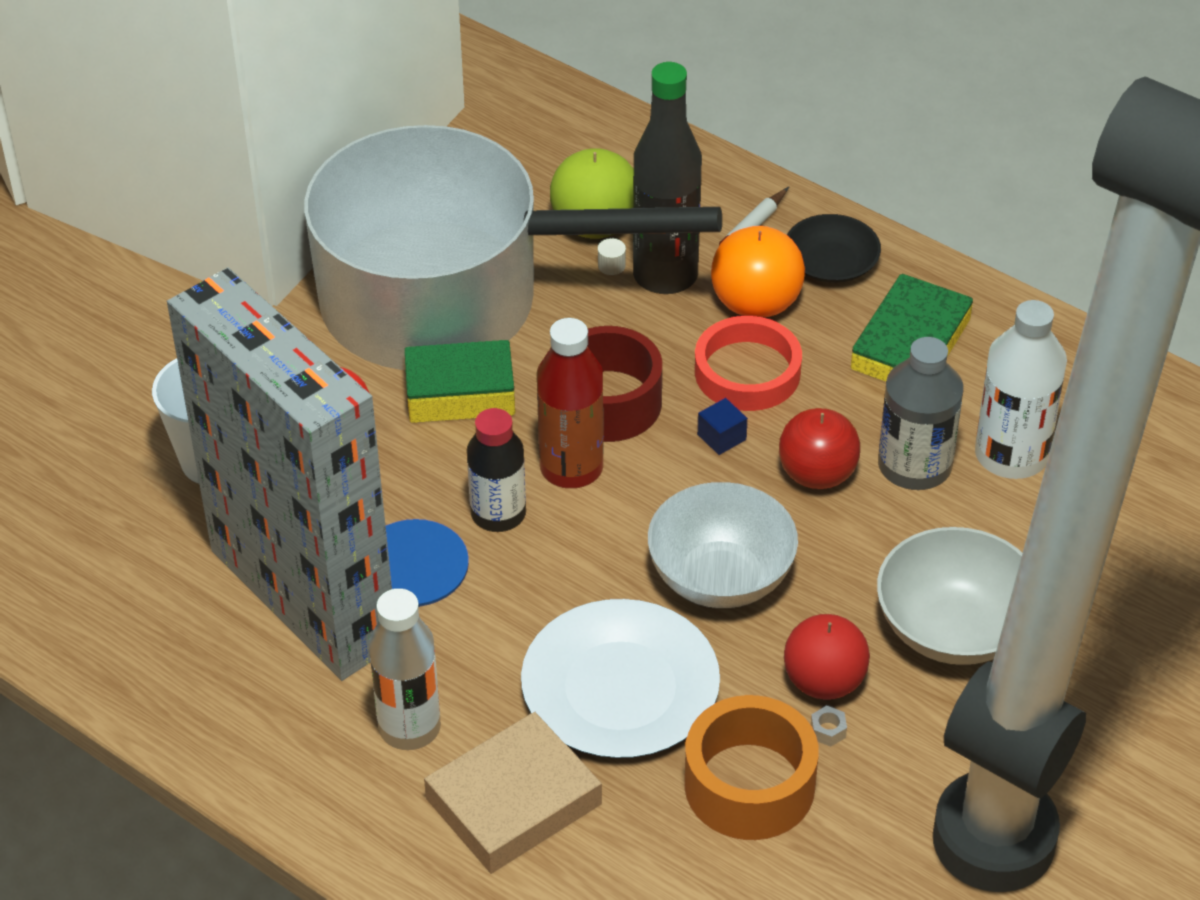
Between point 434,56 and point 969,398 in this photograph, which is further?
point 434,56

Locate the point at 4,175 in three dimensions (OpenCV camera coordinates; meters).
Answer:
(-0.560, -0.258, 2.413)

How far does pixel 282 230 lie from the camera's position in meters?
2.27

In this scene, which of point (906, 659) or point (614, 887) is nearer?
point (614, 887)

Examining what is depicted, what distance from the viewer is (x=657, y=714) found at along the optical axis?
199.7 centimetres

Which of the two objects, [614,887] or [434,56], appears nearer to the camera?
[614,887]

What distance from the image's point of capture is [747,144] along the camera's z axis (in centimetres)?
355.5

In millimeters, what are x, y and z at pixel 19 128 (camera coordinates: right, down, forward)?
(-527, -292, 2329)

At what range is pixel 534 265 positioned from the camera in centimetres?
234.9

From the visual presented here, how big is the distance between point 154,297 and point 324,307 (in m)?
0.17

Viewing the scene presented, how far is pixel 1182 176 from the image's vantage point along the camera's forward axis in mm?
1476

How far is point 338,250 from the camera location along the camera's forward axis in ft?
7.70

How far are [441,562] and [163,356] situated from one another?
354 millimetres

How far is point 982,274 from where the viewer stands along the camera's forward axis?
92.03 inches

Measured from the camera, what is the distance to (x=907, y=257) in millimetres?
2354

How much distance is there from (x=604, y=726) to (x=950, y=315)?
1.734 feet

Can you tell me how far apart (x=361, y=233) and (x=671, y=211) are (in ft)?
1.08
